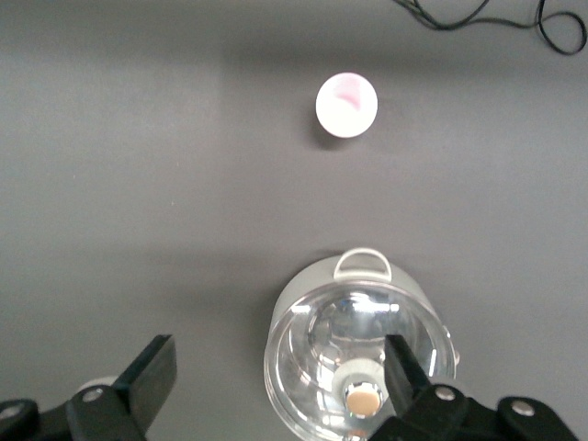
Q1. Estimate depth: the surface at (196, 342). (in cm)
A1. approx. 59.6 cm

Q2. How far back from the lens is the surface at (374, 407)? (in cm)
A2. approx. 37.7 cm

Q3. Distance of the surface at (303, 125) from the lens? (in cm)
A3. approx. 53.3 cm

